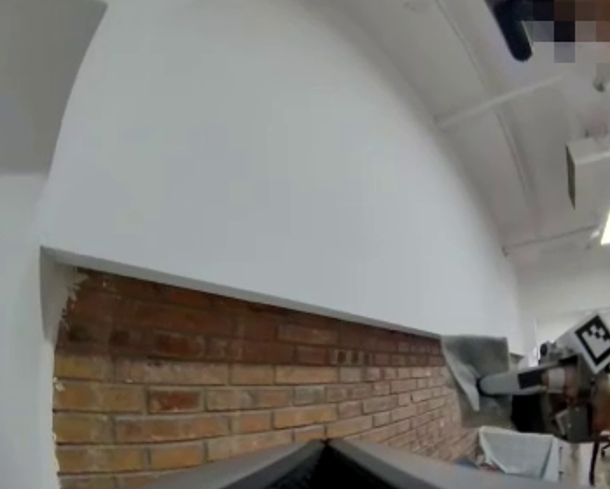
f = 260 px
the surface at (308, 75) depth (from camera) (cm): 84.0
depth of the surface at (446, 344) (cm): 28.3
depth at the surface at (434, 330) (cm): 93.8
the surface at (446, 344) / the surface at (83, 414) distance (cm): 60.8
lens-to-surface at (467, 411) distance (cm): 24.3
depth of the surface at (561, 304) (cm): 300.7
